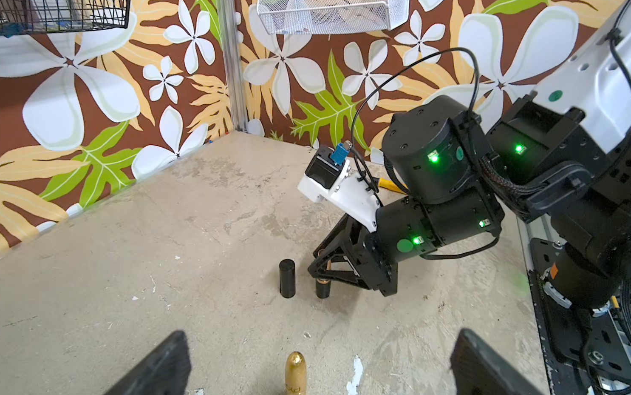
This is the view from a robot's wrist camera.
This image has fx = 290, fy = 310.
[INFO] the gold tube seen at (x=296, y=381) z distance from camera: 0.253 meters.
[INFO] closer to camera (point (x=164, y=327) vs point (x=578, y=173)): Point (x=578, y=173).
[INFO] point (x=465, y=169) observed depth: 0.226 meters.
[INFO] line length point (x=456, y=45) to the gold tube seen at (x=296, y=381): 0.591 meters.
